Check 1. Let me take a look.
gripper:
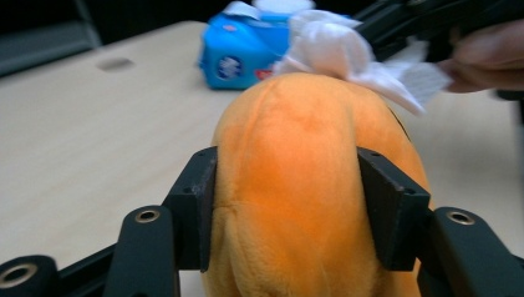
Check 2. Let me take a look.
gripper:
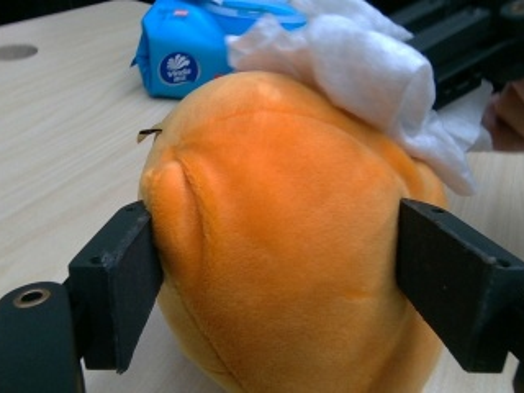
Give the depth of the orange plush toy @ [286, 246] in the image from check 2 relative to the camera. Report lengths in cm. 8 cm.
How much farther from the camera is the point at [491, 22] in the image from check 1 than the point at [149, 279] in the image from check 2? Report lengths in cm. 5 cm.
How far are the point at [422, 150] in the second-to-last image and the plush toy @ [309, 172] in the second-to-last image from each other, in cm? 22 cm.
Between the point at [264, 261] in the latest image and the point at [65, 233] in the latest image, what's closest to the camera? The point at [264, 261] in the latest image.
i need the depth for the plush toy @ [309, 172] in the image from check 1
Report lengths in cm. 8 cm.
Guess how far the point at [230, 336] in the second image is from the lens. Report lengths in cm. 8 cm.
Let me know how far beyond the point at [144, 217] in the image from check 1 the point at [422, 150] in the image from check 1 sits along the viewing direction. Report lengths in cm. 19 cm.
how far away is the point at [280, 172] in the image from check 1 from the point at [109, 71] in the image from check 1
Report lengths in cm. 42 cm.
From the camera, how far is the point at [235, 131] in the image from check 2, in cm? 8 cm.
